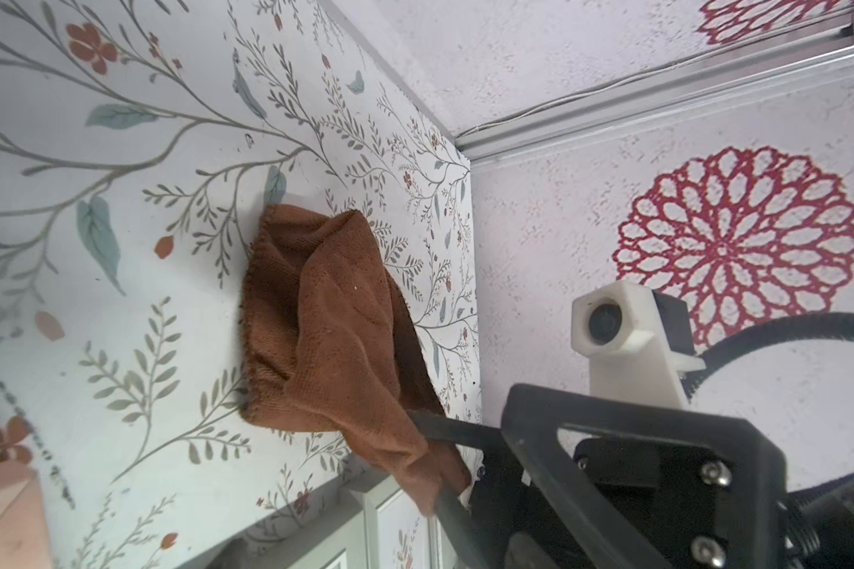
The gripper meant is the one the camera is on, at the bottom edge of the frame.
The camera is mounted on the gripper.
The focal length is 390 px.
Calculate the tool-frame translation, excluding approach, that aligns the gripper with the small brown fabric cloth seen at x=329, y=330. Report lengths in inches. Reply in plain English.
Just 1.1 inches left and 0.4 inches up.
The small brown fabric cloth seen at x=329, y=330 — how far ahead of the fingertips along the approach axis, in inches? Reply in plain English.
Still 3.8 inches.
